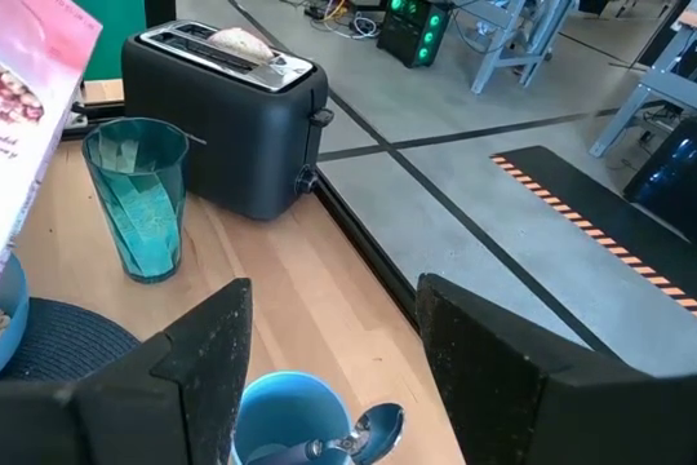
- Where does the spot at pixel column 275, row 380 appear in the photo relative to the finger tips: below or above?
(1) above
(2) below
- (2) below
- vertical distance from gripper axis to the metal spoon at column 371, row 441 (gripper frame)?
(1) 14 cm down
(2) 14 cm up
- (1) 14 cm down
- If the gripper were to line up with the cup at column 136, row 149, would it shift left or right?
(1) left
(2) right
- (1) left
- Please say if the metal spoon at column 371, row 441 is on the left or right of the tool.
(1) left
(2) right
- (2) right
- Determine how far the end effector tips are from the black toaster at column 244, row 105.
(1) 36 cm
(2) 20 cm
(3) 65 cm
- (1) 36 cm
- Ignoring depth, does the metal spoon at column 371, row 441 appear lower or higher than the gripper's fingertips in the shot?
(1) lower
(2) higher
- (1) lower
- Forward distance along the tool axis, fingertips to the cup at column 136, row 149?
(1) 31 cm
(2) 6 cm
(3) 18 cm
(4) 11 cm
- (1) 31 cm
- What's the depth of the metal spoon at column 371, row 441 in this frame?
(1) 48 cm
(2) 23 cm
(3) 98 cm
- (2) 23 cm
